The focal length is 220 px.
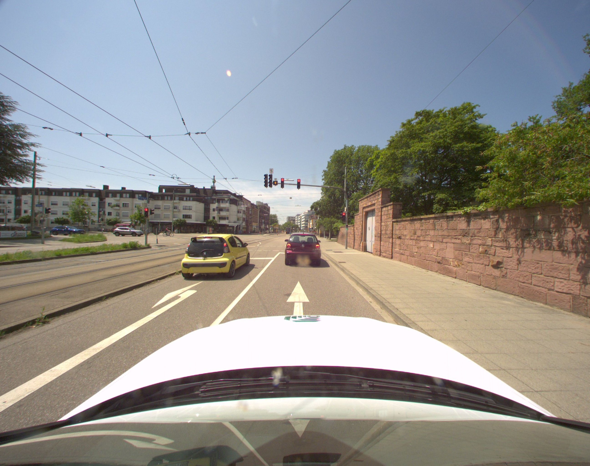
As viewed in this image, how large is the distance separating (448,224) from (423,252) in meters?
1.73

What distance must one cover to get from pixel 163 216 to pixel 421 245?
77.1m

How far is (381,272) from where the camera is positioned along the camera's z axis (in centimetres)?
739

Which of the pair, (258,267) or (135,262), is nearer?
(258,267)

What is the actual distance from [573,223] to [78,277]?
38.9 feet

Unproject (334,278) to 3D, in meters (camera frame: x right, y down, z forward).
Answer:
(1.14, 1.50, 7.12)

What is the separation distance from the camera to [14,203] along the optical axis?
6636 cm

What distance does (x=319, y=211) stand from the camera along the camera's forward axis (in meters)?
34.0

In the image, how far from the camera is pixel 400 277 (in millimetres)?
6671

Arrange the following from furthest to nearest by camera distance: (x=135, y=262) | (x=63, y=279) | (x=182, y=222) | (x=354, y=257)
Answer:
(x=182, y=222), (x=354, y=257), (x=135, y=262), (x=63, y=279)

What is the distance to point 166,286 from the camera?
245 inches

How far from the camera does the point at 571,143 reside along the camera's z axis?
4.08 m

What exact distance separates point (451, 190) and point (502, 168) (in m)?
13.9

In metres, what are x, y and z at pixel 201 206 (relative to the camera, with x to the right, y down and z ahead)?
(-32.65, -8.27, 74.02)

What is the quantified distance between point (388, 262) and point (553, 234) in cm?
606

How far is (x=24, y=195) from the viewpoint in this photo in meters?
66.2

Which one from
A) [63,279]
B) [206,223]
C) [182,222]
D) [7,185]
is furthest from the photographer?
[206,223]

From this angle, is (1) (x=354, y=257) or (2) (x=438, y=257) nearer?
(2) (x=438, y=257)

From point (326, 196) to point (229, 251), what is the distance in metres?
25.8

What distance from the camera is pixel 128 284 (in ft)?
19.6

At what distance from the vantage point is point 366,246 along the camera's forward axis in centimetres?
1597

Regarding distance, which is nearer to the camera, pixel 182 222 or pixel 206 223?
pixel 182 222

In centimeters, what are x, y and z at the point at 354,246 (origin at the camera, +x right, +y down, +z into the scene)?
(469, 122, 1857)
